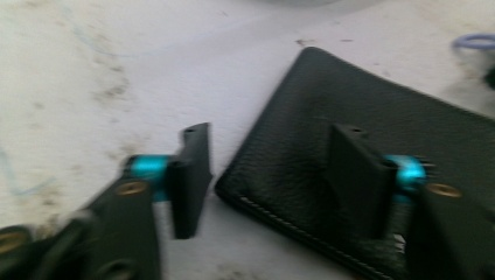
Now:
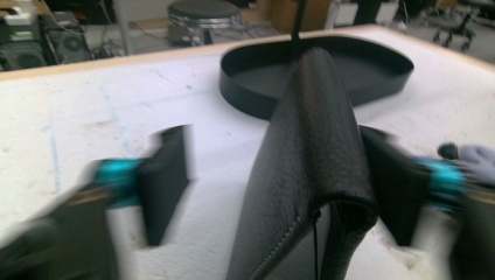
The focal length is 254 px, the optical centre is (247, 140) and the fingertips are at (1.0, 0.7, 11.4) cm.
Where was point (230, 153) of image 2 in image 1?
[231, 38]
